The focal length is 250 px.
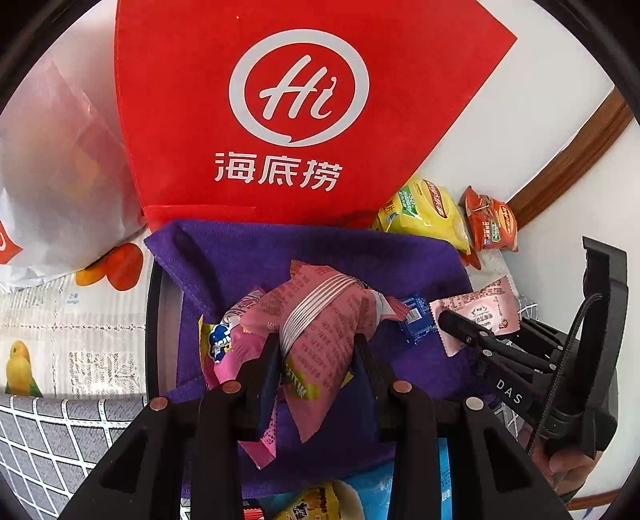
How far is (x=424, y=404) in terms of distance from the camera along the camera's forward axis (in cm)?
6.3

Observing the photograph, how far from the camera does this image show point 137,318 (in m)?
0.168

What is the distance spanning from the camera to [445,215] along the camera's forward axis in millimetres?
311

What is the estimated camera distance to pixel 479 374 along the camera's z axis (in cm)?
11.7

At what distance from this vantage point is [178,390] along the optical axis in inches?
5.41

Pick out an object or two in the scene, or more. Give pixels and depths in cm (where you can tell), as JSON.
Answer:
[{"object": "white plastic bag", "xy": [52, 180]}, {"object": "small blue packet", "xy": [416, 315], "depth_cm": 23.5}, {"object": "red paper bag", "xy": [279, 119], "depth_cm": 13.0}, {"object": "purple cloth", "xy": [248, 256], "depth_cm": 21.3}]

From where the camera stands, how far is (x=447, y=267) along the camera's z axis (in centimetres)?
28.0

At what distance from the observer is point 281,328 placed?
10.9 cm

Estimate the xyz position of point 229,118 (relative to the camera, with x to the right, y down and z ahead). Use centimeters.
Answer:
(-5.2, -9.8, 12.1)

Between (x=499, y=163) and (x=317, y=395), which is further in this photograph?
(x=499, y=163)

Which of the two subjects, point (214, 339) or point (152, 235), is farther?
point (152, 235)

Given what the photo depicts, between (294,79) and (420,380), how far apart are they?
270 millimetres

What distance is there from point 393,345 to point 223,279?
170 millimetres

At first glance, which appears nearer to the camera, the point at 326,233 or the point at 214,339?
the point at 214,339

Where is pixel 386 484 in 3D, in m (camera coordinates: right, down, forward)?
(0.047, 0.138, 0.116)

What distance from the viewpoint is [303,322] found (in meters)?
0.103

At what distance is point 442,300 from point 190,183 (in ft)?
0.748

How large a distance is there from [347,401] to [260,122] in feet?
0.714
